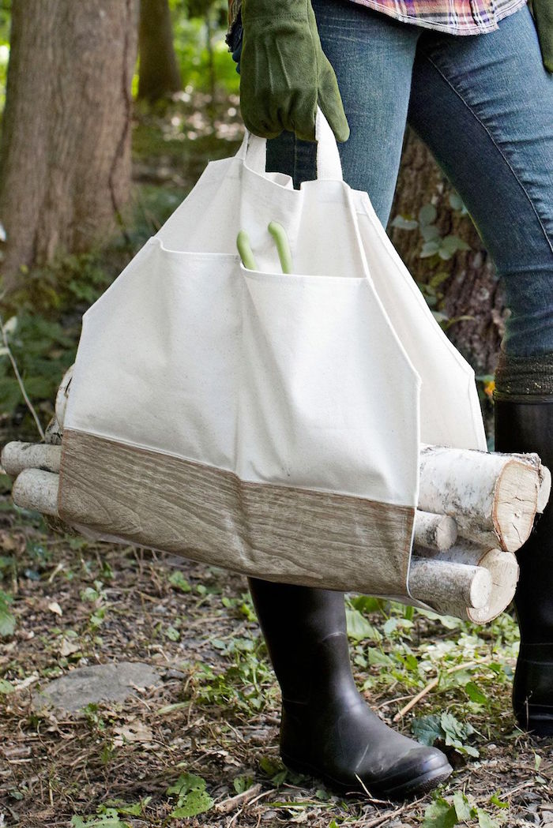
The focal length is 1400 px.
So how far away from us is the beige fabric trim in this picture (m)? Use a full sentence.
From the viewpoint of this photo, the beige fabric trim is 1.63 metres away.
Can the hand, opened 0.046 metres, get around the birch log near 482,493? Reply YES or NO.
NO
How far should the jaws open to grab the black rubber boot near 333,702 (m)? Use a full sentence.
The real width of the black rubber boot near 333,702 is roughly 0.12 metres.
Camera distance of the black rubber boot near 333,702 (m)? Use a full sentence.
Measured from the camera, the black rubber boot near 333,702 is 1.84 metres away.
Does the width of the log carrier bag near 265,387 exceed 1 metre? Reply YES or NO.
NO
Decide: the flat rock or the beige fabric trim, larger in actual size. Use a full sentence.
The bigger of the two, the flat rock or the beige fabric trim, is the beige fabric trim.
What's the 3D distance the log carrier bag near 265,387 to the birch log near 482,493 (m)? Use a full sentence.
The distance from the log carrier bag near 265,387 to the birch log near 482,493 is 0.27 metres.
